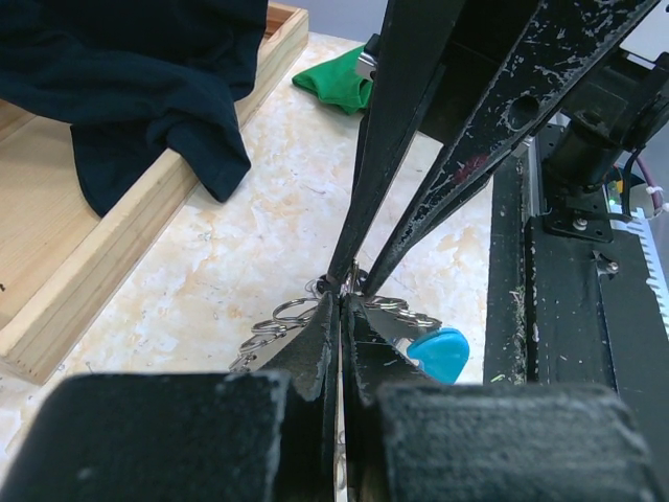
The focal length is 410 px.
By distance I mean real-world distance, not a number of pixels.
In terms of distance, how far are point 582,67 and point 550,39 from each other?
11 millimetres

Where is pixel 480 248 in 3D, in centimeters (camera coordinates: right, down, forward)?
(13.8, -0.3, 40.1)

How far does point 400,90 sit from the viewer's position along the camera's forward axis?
0.387 ft

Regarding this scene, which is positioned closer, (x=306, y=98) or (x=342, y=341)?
(x=342, y=341)

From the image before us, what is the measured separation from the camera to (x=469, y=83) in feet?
0.448

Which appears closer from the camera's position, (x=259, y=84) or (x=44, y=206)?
(x=44, y=206)

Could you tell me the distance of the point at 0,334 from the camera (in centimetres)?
25.4

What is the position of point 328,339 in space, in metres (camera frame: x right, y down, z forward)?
(-0.003, 0.022, 0.102)

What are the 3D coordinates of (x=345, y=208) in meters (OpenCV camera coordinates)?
(0.006, -0.044, 0.420)

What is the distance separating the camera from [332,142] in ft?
1.590

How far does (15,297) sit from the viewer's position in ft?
1.055

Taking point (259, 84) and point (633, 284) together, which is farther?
point (259, 84)

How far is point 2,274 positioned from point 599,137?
0.557m

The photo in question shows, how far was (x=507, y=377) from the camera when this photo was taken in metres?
0.334

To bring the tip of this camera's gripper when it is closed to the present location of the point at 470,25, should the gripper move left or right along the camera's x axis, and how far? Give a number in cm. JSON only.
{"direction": "right", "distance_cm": 3.8}

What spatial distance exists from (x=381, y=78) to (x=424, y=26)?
0.018 meters

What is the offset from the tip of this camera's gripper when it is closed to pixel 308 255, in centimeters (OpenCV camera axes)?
(-3.0, -1.5, 22.9)

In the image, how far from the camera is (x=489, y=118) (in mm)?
114

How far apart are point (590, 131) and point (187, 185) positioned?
1.315ft

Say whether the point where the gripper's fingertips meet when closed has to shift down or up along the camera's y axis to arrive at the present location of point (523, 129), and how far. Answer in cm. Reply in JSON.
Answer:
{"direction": "up", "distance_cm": 5.3}

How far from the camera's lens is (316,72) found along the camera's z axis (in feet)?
1.770

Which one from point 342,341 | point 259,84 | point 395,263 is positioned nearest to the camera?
point 342,341

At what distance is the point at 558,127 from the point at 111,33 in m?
0.521

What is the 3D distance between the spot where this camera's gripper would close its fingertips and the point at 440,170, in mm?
59

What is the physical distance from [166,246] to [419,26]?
323 mm

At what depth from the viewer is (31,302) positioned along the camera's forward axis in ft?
0.879

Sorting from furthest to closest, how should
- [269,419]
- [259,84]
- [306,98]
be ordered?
[306,98] > [259,84] > [269,419]
